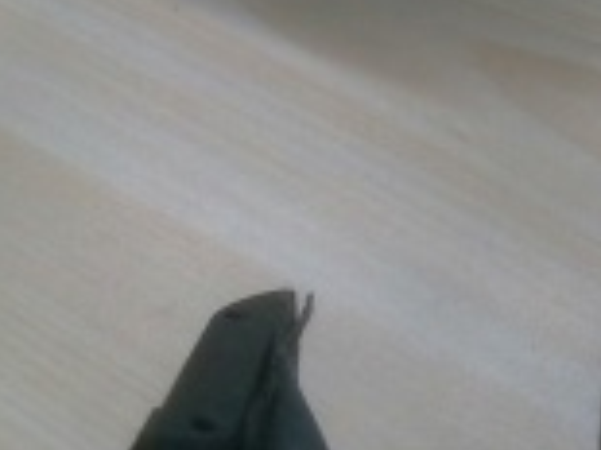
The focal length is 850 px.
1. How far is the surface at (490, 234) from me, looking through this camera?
15.9cm
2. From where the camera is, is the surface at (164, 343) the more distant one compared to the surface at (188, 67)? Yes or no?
No
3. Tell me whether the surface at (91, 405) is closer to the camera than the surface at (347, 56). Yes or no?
Yes
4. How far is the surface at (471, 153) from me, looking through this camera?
16.8cm
